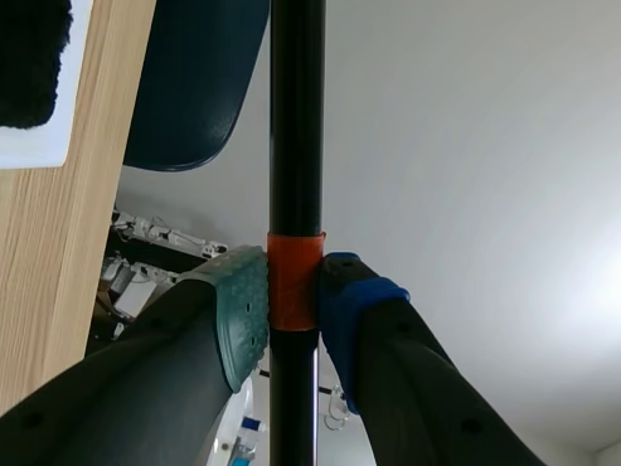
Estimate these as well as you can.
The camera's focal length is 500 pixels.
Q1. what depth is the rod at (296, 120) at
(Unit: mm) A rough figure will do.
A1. 114 mm or so.

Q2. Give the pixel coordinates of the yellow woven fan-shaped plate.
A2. The camera can't see the yellow woven fan-shaped plate from here.

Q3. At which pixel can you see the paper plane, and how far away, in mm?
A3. I can't spot any paper plane.

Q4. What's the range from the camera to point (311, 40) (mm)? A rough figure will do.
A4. 112 mm, roughly.

